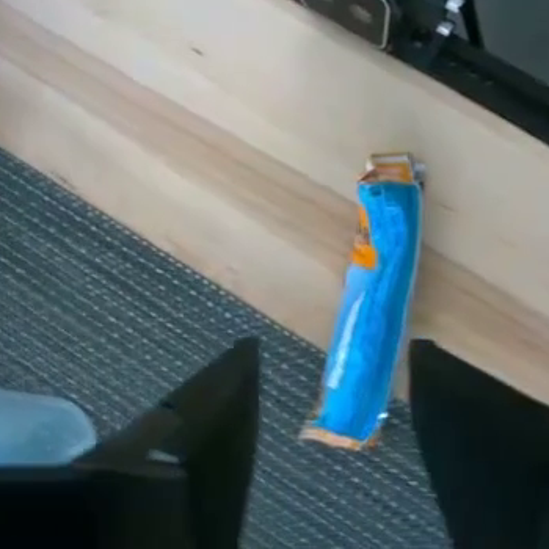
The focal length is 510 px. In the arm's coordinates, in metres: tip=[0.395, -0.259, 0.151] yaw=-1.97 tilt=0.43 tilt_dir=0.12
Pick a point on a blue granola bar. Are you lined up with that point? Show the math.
Blue granola bar: at (375, 305)
Going straight down, the gripper lands at: (369, 322)
Offset right in the picture ≈ 0.003 m
Offset up in the picture ≈ 0.007 m
Picture right, in the arm's axes = (cos(yaw), sin(yaw)) = (cos(-1.97), sin(-1.97)) = (-0.389, -0.921)
Picture up, in the arm's axes = (-sin(yaw), cos(yaw)) = (0.921, -0.389)
Move = offset right × picture right + offset up × picture up = 0.003 × (-0.389, -0.921) + 0.007 × (0.921, -0.389) = (0.005, -0.005) m
Goal = tip + move = (0.395, -0.259) + (0.005, -0.005) = (0.400, -0.264) m
Distance to move = √(0.005² + (-0.005)²) = 0.007 m
Lined up (within 0.02 m)? 0.007 < 0.02, so yes
